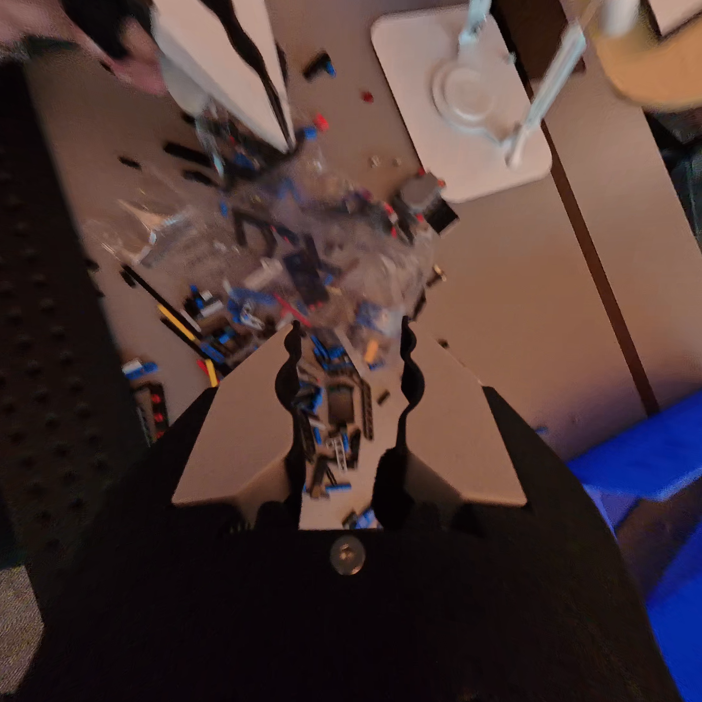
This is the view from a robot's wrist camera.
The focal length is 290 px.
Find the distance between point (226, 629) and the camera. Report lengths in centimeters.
4.1
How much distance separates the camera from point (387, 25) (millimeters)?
334
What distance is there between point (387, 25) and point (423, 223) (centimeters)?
23.4
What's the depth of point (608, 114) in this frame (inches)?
15.1
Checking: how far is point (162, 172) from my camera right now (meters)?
0.276
